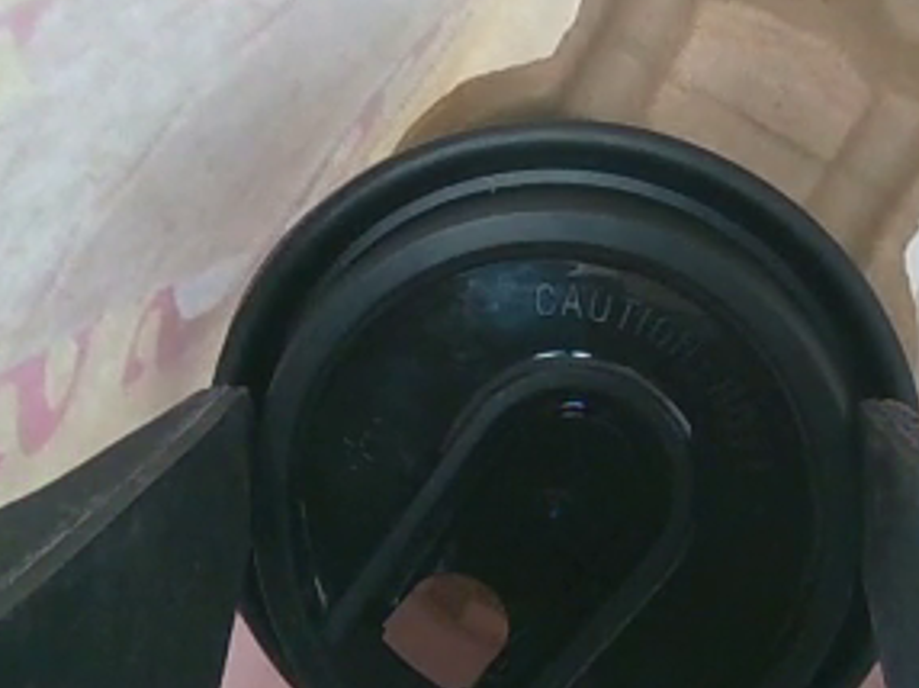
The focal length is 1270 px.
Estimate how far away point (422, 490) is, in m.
0.141
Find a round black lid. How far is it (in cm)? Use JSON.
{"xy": [557, 361], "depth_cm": 13.2}
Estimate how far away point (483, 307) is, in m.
0.132
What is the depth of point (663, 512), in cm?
14.2
